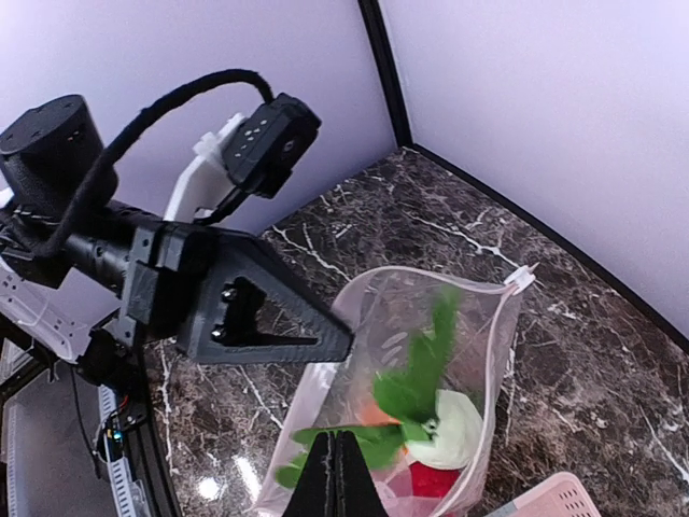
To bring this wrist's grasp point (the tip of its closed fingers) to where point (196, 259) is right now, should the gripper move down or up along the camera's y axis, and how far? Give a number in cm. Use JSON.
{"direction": "up", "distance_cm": 5.2}

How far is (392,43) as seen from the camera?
0.66m

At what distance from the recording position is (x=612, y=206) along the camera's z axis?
409 mm

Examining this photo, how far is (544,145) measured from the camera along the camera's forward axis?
0.48 m

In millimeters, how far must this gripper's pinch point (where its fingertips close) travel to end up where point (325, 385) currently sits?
89

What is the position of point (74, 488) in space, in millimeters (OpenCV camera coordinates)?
(-471, 415, 463)

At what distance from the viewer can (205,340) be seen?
0.558ft

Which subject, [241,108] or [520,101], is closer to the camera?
[520,101]

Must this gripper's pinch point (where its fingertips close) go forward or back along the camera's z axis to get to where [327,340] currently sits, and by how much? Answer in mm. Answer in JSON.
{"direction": "forward", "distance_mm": 77}

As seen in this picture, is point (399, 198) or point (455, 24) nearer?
point (455, 24)

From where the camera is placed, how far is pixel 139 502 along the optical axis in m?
0.43

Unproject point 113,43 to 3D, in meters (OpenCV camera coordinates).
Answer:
(-0.364, -0.355, 0.461)

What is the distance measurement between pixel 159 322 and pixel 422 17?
2.084 ft

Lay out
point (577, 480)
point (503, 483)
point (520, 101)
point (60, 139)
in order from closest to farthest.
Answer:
point (60, 139)
point (577, 480)
point (503, 483)
point (520, 101)

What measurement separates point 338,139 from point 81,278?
2.108 feet

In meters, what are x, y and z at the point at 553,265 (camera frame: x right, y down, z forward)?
(0.336, 0.010, 0.498)

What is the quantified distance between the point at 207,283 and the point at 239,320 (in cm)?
2.7

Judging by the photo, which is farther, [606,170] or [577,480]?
[606,170]

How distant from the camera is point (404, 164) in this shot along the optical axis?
2.498 feet

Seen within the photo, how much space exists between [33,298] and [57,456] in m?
0.38

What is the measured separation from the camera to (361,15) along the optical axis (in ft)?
2.10

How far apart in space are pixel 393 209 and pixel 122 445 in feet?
2.14

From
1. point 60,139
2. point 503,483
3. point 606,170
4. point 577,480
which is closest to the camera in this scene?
point 60,139

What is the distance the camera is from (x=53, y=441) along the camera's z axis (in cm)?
54.2

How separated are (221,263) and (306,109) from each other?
0.08 m

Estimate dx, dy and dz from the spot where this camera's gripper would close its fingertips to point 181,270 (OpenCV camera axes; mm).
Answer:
(-67, -47, 58)

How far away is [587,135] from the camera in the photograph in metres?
0.39
